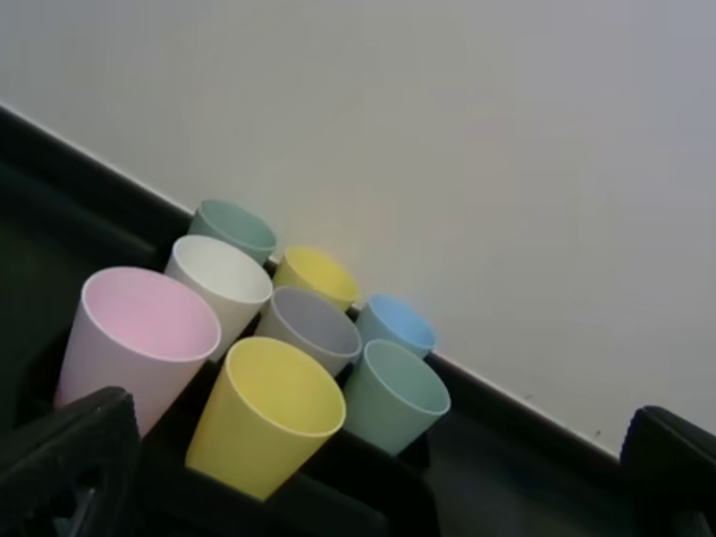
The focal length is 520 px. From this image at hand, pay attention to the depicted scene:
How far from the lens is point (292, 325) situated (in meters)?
0.395

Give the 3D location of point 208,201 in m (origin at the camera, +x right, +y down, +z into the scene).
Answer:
(-0.130, -0.058, 0.444)

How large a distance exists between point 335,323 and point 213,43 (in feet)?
0.865

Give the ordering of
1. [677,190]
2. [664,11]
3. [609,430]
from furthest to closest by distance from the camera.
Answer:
1. [609,430]
2. [677,190]
3. [664,11]

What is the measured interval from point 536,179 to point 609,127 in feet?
0.253

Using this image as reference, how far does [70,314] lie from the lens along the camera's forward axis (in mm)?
365

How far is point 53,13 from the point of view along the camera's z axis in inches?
17.07

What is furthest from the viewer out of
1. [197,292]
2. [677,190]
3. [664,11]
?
[677,190]

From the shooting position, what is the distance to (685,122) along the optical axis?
18.28 inches

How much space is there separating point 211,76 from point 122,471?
1.386ft

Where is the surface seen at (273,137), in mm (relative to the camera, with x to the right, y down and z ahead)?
(-77, -120, 468)

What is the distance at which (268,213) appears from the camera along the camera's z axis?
0.492 meters

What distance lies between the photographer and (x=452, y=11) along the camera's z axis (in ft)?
1.420

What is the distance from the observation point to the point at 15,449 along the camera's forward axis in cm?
7.0

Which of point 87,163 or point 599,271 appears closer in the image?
point 87,163

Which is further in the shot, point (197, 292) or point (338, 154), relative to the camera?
point (338, 154)

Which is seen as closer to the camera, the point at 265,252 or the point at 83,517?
the point at 83,517

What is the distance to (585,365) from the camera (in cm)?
54.7

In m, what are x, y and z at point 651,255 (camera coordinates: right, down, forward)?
(0.290, -0.013, 0.508)

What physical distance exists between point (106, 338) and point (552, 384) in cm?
46.3

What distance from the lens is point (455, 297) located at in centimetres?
52.0

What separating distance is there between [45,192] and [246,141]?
19.1 centimetres

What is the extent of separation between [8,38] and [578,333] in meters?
0.604
